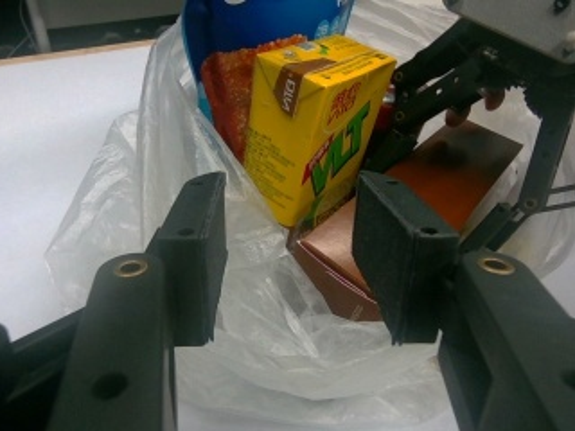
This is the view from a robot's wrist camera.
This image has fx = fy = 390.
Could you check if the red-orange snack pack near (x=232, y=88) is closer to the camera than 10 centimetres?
Nope
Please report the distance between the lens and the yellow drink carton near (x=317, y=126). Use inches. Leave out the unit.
7.0
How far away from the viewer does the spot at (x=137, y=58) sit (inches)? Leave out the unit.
16.0
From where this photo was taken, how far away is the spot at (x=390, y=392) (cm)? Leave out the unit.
17.9
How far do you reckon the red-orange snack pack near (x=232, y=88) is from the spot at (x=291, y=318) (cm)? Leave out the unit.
12.0
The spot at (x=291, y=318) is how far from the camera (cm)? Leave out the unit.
18.6
